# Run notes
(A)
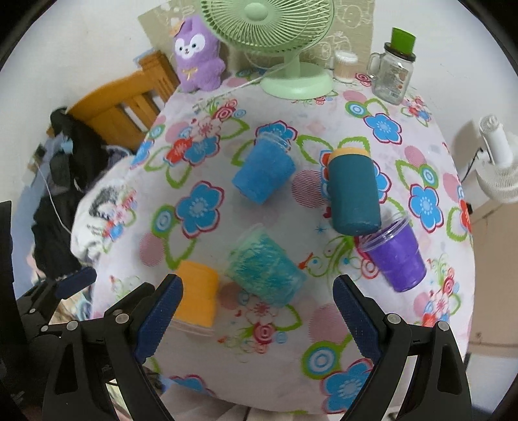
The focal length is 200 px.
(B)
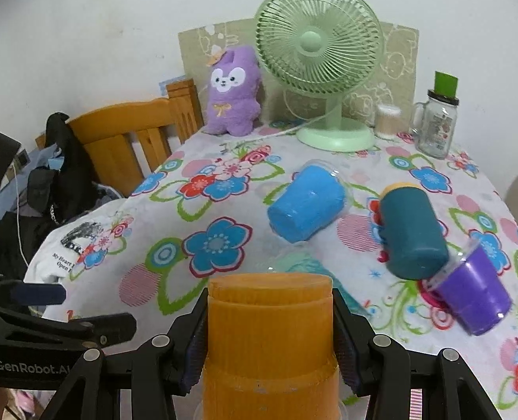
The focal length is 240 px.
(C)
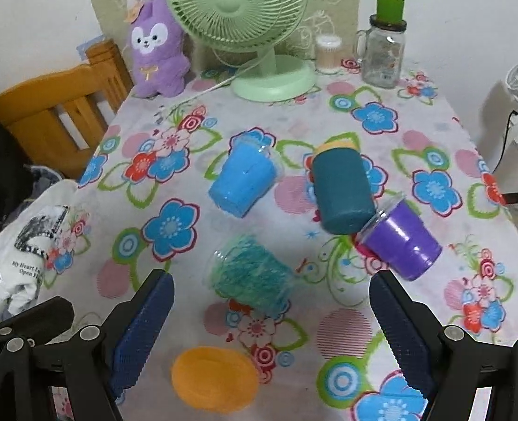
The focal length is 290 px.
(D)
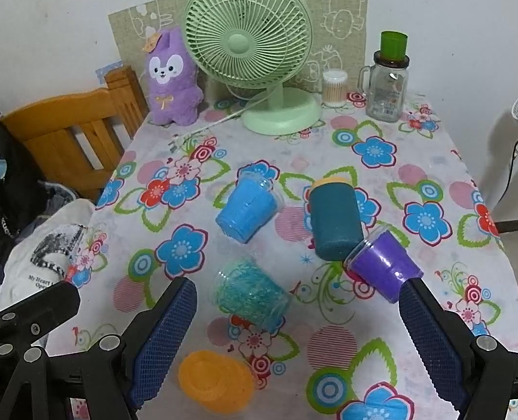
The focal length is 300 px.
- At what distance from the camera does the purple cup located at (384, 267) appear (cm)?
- Maybe 30.7 cm.
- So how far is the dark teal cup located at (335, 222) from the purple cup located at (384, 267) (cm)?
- Close to 8.7 cm.
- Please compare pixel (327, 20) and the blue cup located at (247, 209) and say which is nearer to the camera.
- The blue cup located at (247, 209) is closest.
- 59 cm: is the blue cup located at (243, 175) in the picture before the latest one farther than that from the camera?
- Nope
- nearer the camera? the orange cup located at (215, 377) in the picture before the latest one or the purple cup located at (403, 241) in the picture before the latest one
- The orange cup, it seems.
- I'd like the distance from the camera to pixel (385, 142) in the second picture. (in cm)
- 47.1 cm from the camera.
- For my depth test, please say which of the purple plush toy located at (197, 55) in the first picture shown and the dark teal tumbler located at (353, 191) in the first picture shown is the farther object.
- The purple plush toy is further away.
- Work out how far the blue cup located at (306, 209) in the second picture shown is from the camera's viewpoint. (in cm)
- 24.4 cm.
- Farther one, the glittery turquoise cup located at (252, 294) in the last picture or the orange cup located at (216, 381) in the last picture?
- It would be the glittery turquoise cup.
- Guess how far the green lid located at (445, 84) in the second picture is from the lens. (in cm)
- The green lid located at (445, 84) in the second picture sits about 32.1 cm away.
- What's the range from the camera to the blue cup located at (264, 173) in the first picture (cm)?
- 24.1 cm, roughly.
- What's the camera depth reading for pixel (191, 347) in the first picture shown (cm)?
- I'd estimate 22.9 cm.
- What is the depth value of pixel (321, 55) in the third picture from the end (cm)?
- Approximately 30.7 cm.
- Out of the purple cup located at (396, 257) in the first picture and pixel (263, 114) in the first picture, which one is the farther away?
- pixel (263, 114) in the first picture
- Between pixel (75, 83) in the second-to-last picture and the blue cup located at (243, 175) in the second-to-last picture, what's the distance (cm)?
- 59.0 cm or so.
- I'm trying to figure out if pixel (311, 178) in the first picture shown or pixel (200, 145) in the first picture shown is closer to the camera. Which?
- Pretty sure it's pixel (311, 178) in the first picture shown.
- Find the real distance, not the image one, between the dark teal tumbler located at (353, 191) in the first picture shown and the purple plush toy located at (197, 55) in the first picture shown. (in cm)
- About 44.8 cm apart.
